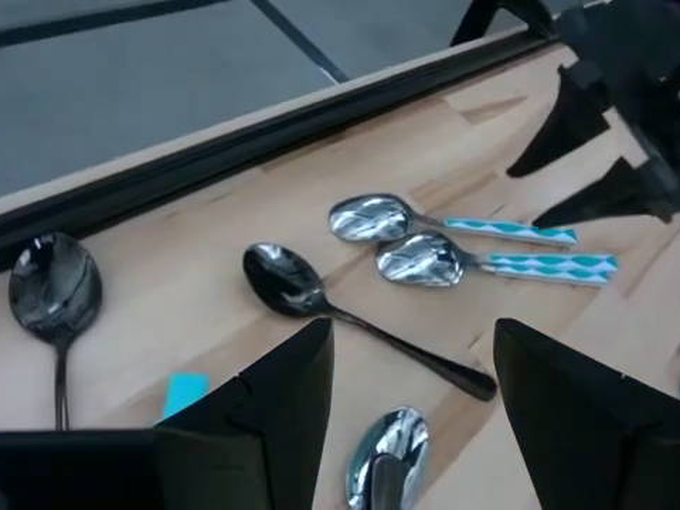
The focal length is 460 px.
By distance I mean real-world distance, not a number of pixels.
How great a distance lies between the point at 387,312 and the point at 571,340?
0.449 ft

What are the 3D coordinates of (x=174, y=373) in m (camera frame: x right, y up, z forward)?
(-0.084, -0.060, 0.239)

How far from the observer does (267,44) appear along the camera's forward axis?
172.0 centimetres

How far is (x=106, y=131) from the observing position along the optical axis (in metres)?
1.336

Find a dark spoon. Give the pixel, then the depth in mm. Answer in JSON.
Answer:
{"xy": [305, 289], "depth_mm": 266}

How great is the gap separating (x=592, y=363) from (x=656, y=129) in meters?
0.238

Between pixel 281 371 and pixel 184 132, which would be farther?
pixel 184 132

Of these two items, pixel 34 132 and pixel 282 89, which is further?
pixel 282 89

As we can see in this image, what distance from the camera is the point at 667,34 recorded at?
0.206m

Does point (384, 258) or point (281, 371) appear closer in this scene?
point (281, 371)

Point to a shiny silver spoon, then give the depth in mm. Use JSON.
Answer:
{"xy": [390, 452], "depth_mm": 227}

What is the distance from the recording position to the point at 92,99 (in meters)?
1.384

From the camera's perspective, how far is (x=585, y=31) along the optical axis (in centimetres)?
27.0

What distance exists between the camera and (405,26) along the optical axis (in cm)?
204.0

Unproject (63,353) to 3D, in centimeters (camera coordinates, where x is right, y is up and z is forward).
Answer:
(-13.3, -4.7, 22.9)

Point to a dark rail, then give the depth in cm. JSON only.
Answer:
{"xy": [199, 156], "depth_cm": 29.5}

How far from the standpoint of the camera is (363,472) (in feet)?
0.734

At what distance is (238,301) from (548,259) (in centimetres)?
22.7

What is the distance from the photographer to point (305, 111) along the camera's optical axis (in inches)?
13.39

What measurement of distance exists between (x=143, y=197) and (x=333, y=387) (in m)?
0.157
